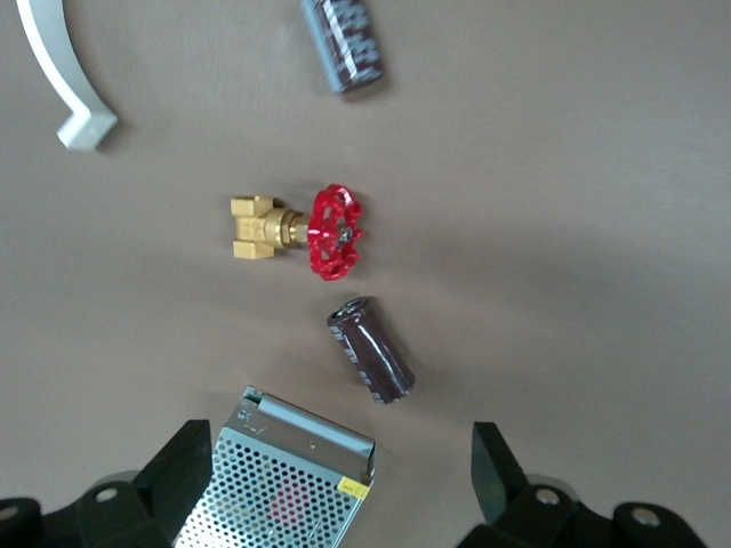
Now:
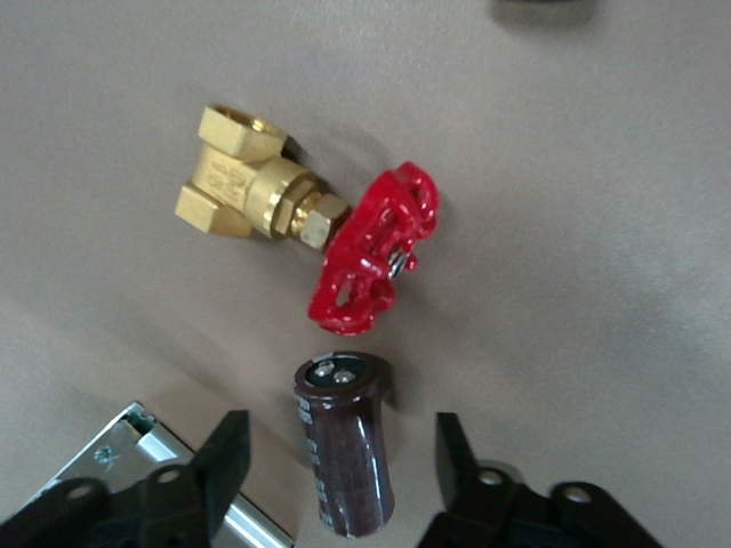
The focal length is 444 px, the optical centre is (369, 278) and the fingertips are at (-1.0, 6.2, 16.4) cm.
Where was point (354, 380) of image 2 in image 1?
[357, 307]
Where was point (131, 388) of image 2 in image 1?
[242, 379]
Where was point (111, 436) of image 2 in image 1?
[242, 406]
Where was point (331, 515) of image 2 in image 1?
[376, 390]
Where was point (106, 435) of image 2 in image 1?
[239, 405]
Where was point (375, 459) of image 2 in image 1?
[386, 347]
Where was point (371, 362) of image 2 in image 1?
[364, 298]
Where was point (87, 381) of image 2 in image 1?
[216, 386]
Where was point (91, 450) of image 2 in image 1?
[235, 413]
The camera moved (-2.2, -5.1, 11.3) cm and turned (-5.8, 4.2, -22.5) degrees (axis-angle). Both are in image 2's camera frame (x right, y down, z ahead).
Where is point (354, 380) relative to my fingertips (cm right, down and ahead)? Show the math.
Match in image 1: (357, 307)
Lens distortion: small
With the camera's turn undone = (357, 307) rotated by (5.8, -4.2, 22.5) degrees = (324, 250)
Disparity in y = 250 − 380 = -130 px
Pixels from centre = 250 − 278 = -28 px
Depth = (focal length × move down − pixels from centre × move ahead) ÷ disparity = (444 × (-5.1) − (-28) × 11.3) ÷ (-130) = (-2264.4 − (-316.4)) ÷ (-130) = -1948 ÷ (-130) = 15.0 cm
Right of the camera = (x − centre x) × depth ÷ focal length = (354 − 369) × 15.0 ÷ 444 = -0.5 cm
Down from the camera = (y − centre y) × depth ÷ focal length = (380 − 278) × 15.0 ÷ 444 = 3.4 cm
Offset = (right, down, depth) − fingertips = (-0.5, 3.4, 15.0) − (-1.0, 6.2, 16.4) = (0.5, -2.8, -1.4) cm
Between the fingers? no
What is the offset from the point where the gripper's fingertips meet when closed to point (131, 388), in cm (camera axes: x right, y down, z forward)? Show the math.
Match in image 1: (242, 379)
Lens distortion: small
With the camera's turn undone = (242, 379) rotated by (5.8, -4.2, 22.5) degrees = (188, 273)
Disparity in y = 273 − 388 = -115 px
Pixels from centre = 273 − 278 = -5 px
Depth = (focal length × move down − pixels from centre × move ahead) ÷ disparity = (444 × (-5.1) − (-5) × 11.3) ÷ (-115) = (-2264.4 − (-56.5)) ÷ (-115) = -2207.9 ÷ (-115) = 19.2 cm
Right of the camera = (x − centre x) × depth ÷ focal length = (131 − 369) × 19.2 ÷ 444 = -10.3 cm
Down from the camera = (y − centre y) × depth ÷ focal length = (388 − 278) × 19.2 ÷ 444 = 4.8 cm
Offset = (right, down, depth) − fingertips = (-10.3, 4.8, 19.2) − (-1.0, 6.2, 16.4) = (-9.3, -1.4, 2.8) cm
Between the fingers? no
